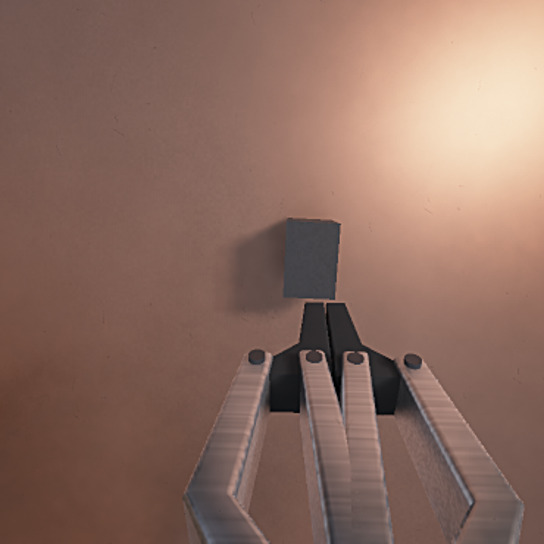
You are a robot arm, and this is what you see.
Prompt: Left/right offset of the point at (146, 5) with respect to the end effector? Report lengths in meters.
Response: About 0.121 m left.

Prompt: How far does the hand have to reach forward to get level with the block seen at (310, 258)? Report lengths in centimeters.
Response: 9.8 cm forward.

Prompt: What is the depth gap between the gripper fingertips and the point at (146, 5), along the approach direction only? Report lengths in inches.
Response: The point at (146, 5) is 6.8 in ahead.

